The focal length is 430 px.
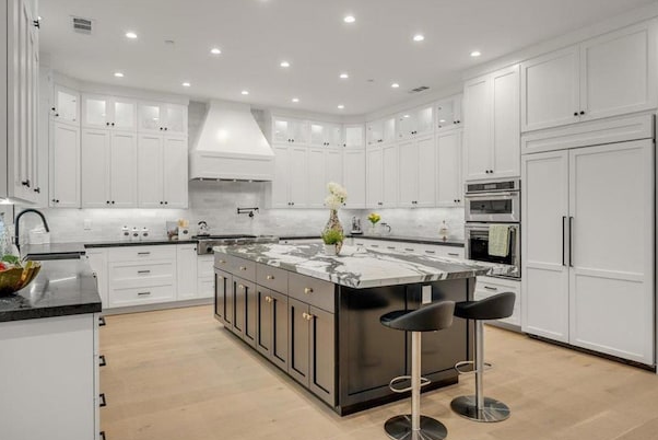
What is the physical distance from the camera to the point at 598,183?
12.7 feet

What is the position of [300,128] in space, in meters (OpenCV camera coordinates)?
(-0.49, -1.55, 7.28)

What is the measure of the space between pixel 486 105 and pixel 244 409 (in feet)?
13.2

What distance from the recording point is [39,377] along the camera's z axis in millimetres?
1602

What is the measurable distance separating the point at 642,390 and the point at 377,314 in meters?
2.15

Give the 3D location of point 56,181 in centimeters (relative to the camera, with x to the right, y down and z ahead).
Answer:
(-340, -48, 537)

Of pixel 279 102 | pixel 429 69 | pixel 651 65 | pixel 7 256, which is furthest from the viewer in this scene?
pixel 279 102

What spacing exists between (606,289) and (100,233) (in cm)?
609

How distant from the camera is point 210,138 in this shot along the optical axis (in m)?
6.24

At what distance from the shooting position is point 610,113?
12.3ft

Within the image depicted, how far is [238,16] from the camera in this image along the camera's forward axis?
3.76m

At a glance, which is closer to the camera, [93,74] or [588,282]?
[588,282]

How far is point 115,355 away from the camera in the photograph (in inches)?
159

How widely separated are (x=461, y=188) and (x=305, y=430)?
157 inches

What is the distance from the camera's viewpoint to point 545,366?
371cm

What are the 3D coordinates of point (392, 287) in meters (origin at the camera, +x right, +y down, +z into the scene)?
(0.43, 0.45, 2.89)

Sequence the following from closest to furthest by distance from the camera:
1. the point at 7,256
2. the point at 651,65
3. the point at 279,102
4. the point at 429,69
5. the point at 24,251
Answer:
1. the point at 7,256
2. the point at 651,65
3. the point at 24,251
4. the point at 429,69
5. the point at 279,102

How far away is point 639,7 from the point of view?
3.55m

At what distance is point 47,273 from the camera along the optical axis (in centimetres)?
262

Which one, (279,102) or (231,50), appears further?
(279,102)

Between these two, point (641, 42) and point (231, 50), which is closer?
point (641, 42)

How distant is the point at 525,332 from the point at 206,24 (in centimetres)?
438

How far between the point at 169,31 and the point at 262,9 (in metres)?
1.02
